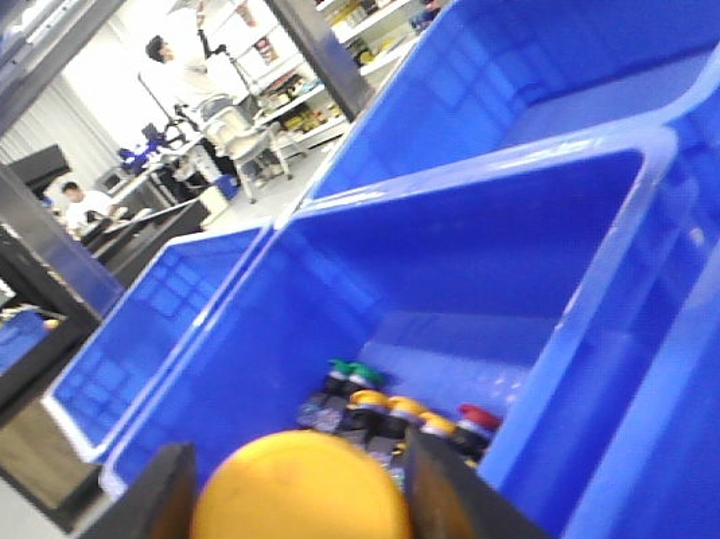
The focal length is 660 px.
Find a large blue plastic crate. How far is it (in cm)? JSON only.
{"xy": [144, 332], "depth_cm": 102.6}
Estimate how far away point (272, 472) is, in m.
0.11
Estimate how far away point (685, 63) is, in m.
0.62
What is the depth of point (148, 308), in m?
1.03
